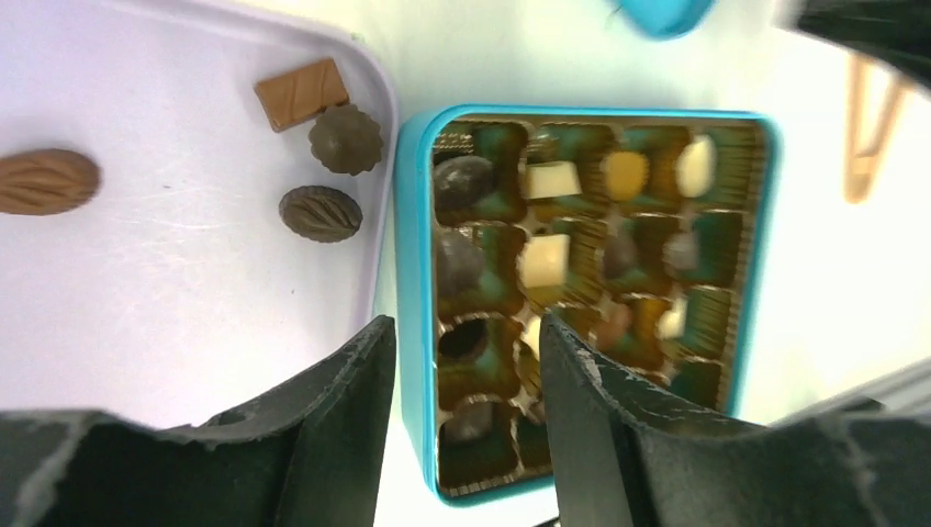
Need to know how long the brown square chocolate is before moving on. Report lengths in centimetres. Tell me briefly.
Physically, the brown square chocolate is about 3.3 cm in length.
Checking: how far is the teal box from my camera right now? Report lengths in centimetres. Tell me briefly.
Seen from the camera, the teal box lies at a depth of 23.2 cm.
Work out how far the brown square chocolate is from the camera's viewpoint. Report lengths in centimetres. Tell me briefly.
The z-distance from the camera to the brown square chocolate is 19.2 cm.
